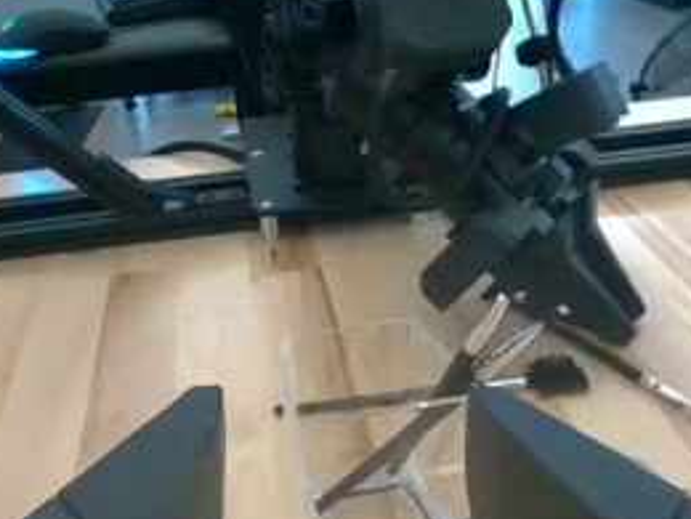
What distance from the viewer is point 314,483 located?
1.230 feet

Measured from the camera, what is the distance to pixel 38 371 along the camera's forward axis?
0.47 meters

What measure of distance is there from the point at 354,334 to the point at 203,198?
190 mm

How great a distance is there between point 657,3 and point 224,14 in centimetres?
417.8

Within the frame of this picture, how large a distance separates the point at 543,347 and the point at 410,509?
139 mm

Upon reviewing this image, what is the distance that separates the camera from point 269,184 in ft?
2.05

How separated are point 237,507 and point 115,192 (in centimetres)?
29.7

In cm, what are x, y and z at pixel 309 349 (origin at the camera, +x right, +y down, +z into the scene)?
(-2.1, 5.0, 47.2)

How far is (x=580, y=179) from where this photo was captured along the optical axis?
49.0 cm

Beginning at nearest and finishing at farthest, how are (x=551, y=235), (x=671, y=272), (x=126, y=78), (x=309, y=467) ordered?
(x=309, y=467) < (x=551, y=235) < (x=671, y=272) < (x=126, y=78)

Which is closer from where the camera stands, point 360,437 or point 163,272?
point 360,437

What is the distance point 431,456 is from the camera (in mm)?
389

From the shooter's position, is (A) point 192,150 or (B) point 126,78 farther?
(B) point 126,78

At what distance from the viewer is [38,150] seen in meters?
0.57

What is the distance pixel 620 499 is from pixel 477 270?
33.0cm

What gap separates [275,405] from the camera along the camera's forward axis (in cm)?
42.6

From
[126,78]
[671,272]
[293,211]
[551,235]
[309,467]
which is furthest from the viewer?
[126,78]

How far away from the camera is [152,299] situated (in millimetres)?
530

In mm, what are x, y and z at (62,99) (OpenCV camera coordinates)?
(-298, -167, 887)

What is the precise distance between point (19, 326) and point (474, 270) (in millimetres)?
278

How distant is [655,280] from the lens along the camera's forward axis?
0.52m

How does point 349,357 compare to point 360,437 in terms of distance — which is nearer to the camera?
point 360,437

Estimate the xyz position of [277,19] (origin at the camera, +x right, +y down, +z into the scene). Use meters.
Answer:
(-0.045, -0.155, 0.563)
